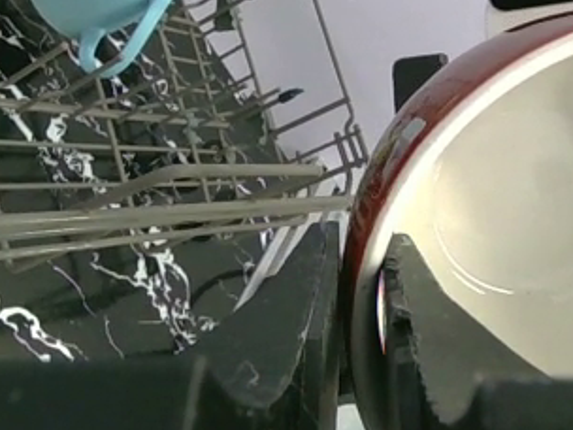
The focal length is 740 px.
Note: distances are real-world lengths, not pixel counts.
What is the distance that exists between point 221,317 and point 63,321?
436 millimetres

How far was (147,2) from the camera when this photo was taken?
1.663ft

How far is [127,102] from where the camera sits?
62.9 centimetres

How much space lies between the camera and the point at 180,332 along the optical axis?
59.2 centimetres

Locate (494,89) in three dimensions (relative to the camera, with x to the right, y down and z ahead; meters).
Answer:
(0.032, -0.019, 0.109)

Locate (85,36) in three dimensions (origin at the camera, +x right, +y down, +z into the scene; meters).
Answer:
(-0.142, -0.128, 0.534)

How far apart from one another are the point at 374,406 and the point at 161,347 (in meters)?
0.46

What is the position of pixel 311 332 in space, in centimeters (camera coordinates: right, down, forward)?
(0.4, 1.5, 9.8)

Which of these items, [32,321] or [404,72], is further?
[32,321]

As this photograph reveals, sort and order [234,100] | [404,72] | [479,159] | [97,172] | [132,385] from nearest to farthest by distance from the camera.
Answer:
[132,385]
[479,159]
[404,72]
[97,172]
[234,100]

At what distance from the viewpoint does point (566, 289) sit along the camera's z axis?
0.573 feet

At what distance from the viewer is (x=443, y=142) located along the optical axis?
0.11m

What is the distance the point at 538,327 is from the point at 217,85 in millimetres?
573

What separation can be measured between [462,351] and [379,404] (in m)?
0.05

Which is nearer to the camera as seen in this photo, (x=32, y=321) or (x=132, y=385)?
(x=132, y=385)

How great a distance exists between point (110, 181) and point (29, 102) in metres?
0.09

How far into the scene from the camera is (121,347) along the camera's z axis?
54.0 cm

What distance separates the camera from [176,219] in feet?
1.32

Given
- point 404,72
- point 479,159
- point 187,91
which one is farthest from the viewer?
point 187,91

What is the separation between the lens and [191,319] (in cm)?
60.7

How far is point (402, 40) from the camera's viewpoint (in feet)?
2.45

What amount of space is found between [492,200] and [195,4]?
528mm
